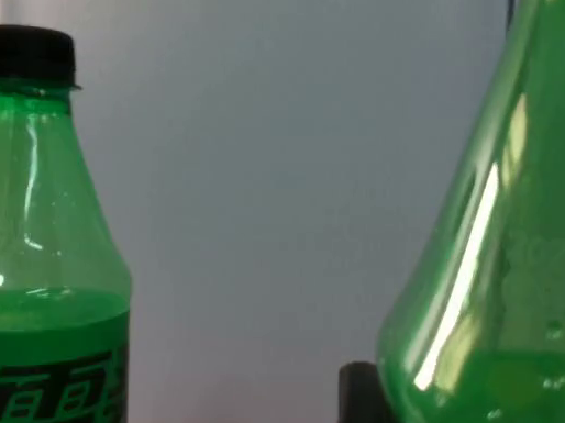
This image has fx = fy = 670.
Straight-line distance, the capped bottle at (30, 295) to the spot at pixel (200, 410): 0.206 metres.
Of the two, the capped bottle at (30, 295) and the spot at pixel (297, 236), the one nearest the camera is the capped bottle at (30, 295).
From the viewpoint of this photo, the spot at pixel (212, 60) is 0.355 metres away.
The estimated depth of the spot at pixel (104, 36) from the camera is 0.396 metres.
